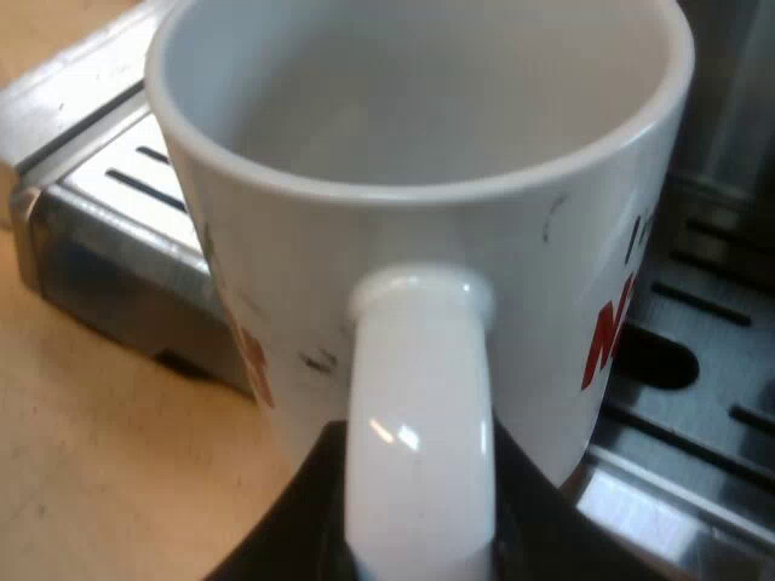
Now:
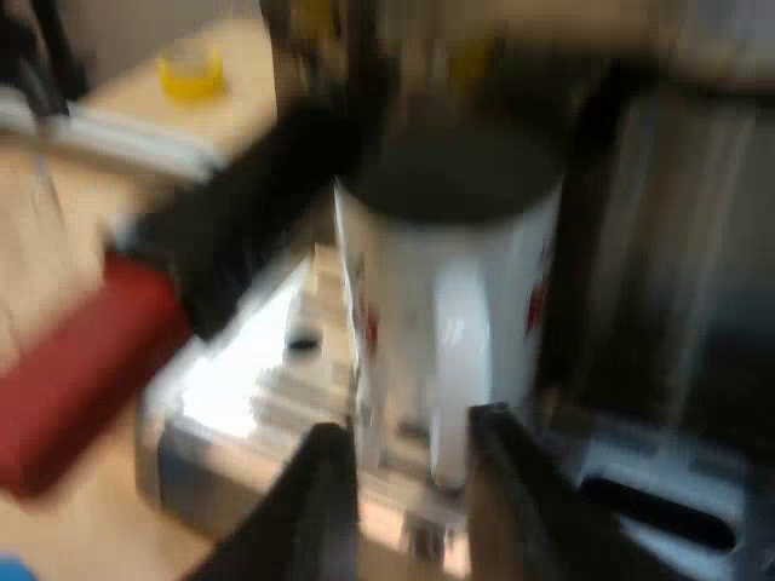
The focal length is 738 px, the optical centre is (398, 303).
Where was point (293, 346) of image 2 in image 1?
hidden
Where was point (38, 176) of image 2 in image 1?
out of view
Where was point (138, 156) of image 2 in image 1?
out of view
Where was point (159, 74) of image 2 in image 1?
out of view
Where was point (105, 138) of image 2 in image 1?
out of view
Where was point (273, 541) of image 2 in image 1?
on the gripper
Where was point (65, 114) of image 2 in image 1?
out of view
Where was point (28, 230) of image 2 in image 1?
out of view
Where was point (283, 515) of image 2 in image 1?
on the gripper
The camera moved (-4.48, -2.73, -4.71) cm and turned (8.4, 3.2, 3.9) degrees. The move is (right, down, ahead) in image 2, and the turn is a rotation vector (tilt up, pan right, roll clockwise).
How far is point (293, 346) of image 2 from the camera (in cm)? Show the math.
Match in image 1: hidden, so can't triangulate
Estimated depth ≈ 33.5 cm
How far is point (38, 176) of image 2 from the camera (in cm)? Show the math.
Match in image 1: out of view, so can't triangulate
Estimated depth ≈ 38.1 cm
